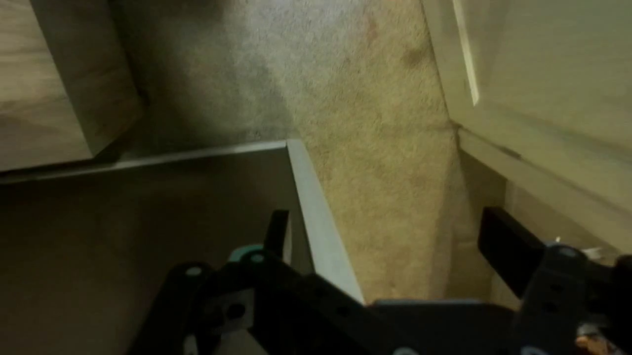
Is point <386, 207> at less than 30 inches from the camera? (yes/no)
no
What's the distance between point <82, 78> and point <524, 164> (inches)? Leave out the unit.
44.5
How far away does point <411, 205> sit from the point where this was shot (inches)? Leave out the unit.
59.8
